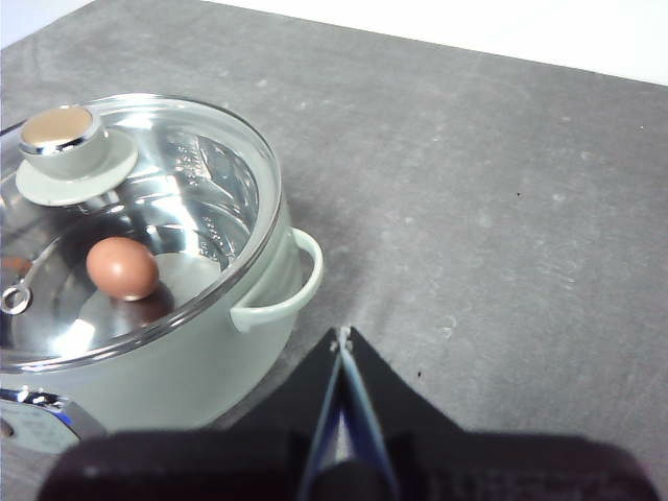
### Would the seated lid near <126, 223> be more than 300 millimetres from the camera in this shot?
yes

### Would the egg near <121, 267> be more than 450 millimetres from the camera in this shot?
no

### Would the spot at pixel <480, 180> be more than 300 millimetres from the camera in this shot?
yes

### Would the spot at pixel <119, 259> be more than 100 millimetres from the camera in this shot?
yes

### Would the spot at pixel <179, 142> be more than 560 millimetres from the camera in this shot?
no

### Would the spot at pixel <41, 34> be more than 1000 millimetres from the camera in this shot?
no

